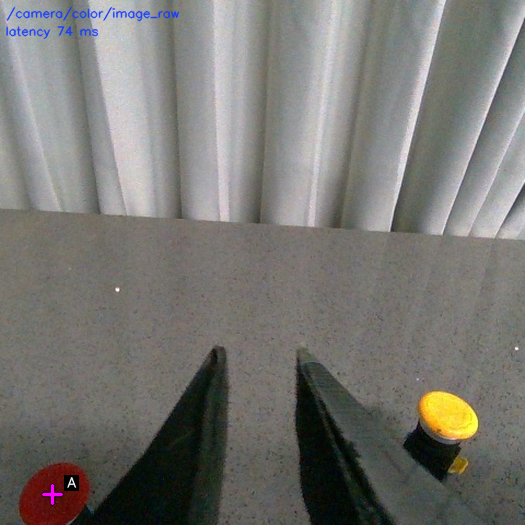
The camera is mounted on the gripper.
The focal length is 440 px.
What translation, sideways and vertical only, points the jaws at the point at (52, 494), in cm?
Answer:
left 9.7 cm / down 15.1 cm
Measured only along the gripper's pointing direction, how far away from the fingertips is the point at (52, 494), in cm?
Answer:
about 6.3 cm
